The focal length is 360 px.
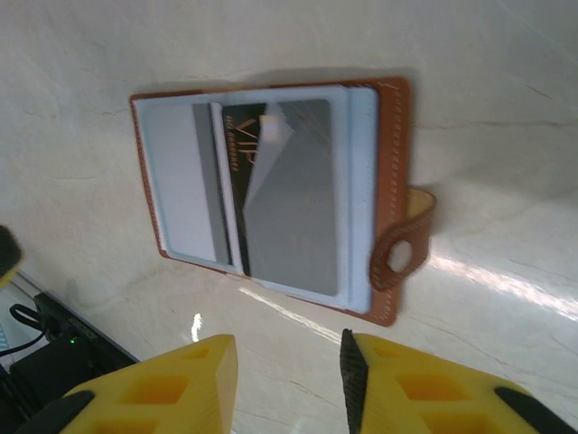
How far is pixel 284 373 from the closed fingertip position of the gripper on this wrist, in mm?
141

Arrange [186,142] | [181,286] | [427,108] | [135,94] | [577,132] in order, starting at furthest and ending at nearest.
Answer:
[181,286], [135,94], [186,142], [427,108], [577,132]

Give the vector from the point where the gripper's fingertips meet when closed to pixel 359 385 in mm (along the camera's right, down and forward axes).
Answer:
(14, -1, -20)

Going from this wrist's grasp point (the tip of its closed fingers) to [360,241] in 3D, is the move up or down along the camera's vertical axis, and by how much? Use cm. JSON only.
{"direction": "up", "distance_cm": 2.5}

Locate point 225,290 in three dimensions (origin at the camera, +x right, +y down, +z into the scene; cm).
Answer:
(-3.8, 4.6, 22.5)

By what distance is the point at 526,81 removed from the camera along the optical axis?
0.107 meters

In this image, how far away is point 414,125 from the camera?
12.9 centimetres

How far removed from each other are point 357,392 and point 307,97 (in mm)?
105

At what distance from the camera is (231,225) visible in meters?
0.183

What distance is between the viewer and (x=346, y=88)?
13.0cm

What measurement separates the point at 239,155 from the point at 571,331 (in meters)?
0.145

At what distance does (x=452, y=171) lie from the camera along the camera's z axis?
0.127m

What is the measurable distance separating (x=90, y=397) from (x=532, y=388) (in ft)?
0.503

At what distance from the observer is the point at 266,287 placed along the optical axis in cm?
18.5

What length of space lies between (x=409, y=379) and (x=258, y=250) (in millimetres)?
116

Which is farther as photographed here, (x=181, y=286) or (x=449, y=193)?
(x=181, y=286)

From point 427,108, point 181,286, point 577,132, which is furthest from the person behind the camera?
point 181,286

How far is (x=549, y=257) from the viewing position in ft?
0.391

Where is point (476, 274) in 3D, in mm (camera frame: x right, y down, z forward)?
(73, 21, 135)

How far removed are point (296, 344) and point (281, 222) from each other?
3.25 inches

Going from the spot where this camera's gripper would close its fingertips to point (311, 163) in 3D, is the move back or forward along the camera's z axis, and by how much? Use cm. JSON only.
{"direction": "forward", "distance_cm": 5.3}

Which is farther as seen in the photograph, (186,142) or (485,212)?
(186,142)

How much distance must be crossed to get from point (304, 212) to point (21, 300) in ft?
1.680

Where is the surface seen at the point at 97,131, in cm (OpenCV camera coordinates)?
(-13.0, -6.0, 24.4)

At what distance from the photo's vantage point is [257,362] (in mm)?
231

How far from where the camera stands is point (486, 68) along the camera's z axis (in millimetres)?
111

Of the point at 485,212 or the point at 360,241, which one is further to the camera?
the point at 360,241
